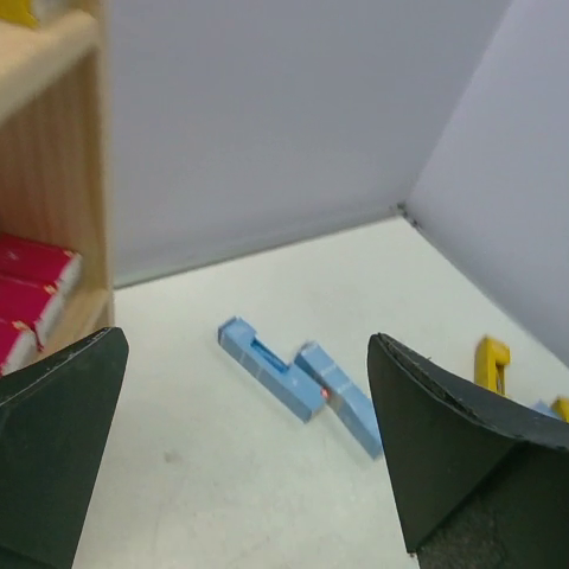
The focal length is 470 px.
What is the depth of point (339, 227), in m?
0.890
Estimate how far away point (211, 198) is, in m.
0.690
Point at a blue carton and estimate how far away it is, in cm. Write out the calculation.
Pixel: (288, 382)
Edges: (223, 323), (318, 409)
Apparent size = √((318 − 223)² + (409 − 323)²) = 128 px
Physical size ≈ 16.7 cm
Depth = focal length × physical size / apparent size = 470 × 16.7 / 128 = 61.3 cm
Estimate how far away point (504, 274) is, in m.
0.859
